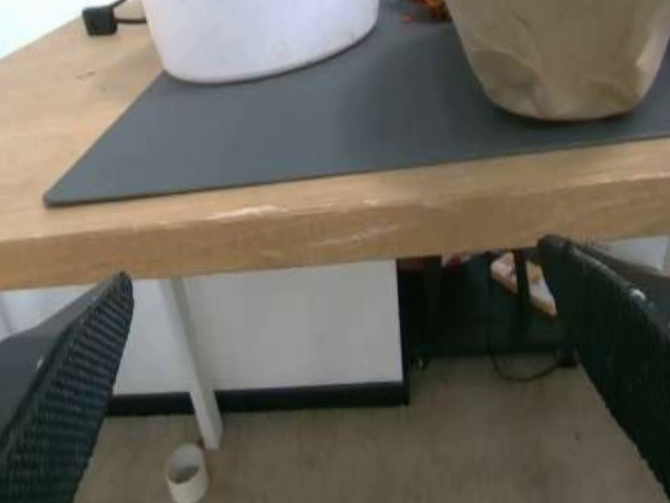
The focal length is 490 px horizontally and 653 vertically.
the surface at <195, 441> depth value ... 1.122 m
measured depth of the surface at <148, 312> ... 1.094 m
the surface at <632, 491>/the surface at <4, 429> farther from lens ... the surface at <632, 491>
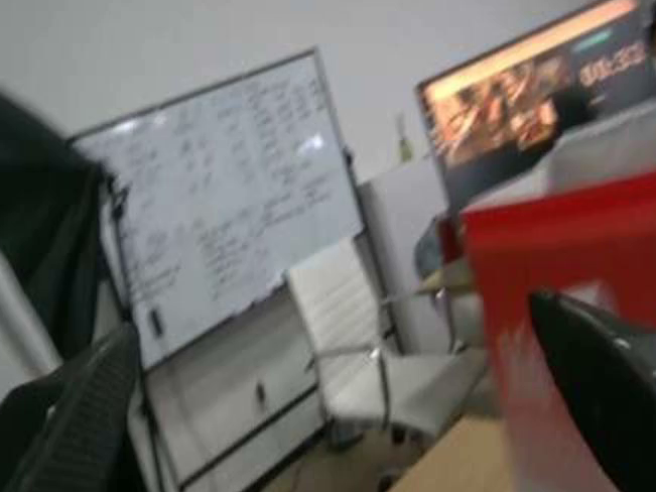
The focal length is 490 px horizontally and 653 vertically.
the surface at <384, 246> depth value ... 3.143 m
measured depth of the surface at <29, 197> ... 0.960 m
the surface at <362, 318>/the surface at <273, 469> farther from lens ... the surface at <273, 469>
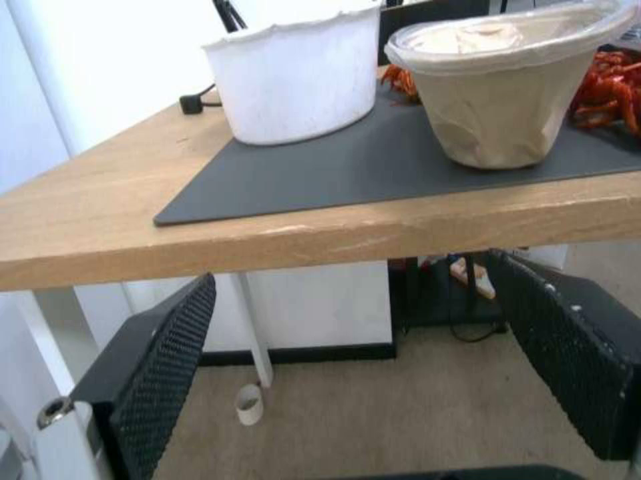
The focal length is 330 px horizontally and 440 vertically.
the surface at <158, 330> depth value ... 0.087 m
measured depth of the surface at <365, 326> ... 1.094 m
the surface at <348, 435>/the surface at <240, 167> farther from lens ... the surface at <348, 435>
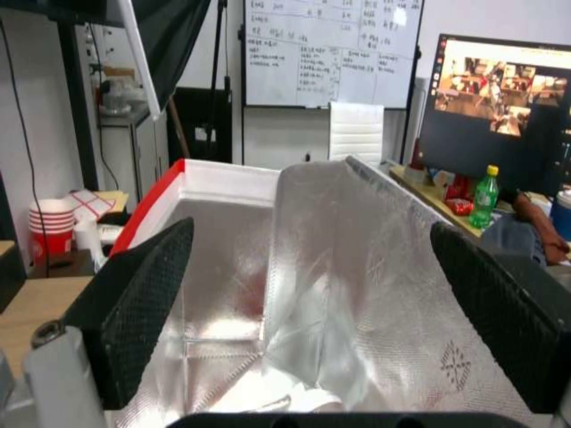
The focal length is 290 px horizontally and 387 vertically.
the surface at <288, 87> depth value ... 2.354 m
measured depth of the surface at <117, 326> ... 0.072 m
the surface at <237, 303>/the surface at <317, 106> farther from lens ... the surface at <317, 106>
